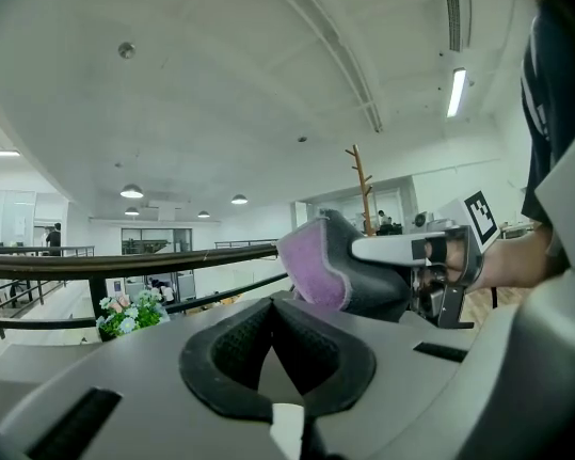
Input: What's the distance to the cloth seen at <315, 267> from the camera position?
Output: 17 centimetres
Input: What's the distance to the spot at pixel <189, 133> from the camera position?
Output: 301 centimetres
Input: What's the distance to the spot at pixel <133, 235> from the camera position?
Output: 489 centimetres
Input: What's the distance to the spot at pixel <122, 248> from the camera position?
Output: 457 centimetres
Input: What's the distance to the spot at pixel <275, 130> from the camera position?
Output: 352 centimetres
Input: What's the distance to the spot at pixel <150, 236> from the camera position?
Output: 527 centimetres
